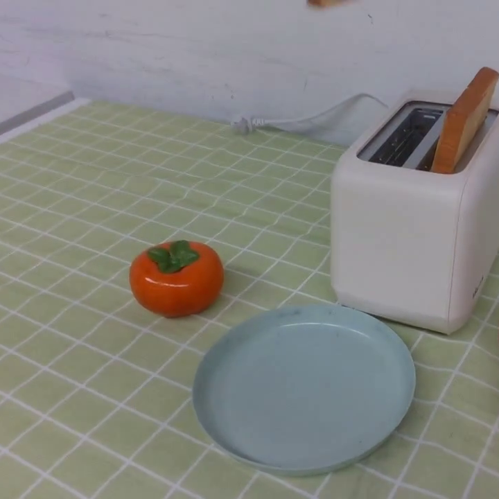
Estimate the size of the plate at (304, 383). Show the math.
Real span ≈ 18.8 cm
Opposite edges: (193, 398), (415, 383)
Apparent span = √((415 − 193)² + (398 − 383)²) = 223 px
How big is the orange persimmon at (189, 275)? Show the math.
Real span ≈ 9.1 cm
Opposite edges: (130, 288), (223, 269)
Apparent span = √((223 − 130)² + (288 − 269)²) = 95 px
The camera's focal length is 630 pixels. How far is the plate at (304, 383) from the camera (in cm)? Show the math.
Depth = focal length × real span / apparent span = 630 × 18.8 / 223 = 53.1 cm
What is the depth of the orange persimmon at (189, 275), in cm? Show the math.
Depth = focal length × real span / apparent span = 630 × 9.1 / 95 = 60.3 cm
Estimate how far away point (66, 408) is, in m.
0.549
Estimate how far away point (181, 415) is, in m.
0.536
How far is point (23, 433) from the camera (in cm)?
52.8
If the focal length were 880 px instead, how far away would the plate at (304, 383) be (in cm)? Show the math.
Depth = focal length × real span / apparent span = 880 × 18.8 / 223 = 74.2 cm
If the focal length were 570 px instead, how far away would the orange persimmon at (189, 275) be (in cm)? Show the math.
Depth = focal length × real span / apparent span = 570 × 9.1 / 95 = 54.6 cm
